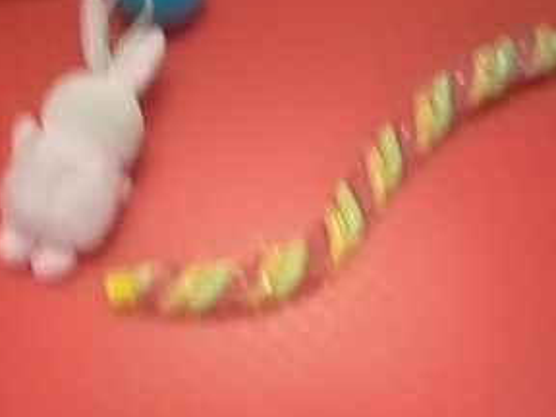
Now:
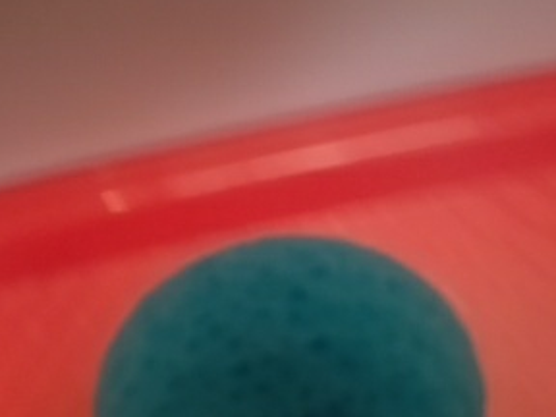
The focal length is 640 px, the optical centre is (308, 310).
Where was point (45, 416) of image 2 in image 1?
[65, 54]
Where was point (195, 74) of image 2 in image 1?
out of view
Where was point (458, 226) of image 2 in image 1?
out of view
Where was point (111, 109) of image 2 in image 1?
out of view
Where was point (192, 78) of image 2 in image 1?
out of view
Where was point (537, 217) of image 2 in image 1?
out of view
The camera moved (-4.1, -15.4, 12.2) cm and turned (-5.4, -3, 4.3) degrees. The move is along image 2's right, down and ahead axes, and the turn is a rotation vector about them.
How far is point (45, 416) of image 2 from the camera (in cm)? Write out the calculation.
Match in image 1: (65, 54)
Lens distortion: too large to triangulate
Depth by eye ~ 14.5 cm
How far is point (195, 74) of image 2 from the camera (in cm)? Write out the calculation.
Match in image 1: out of view, so can't triangulate
Depth by eye ~ 14.4 cm
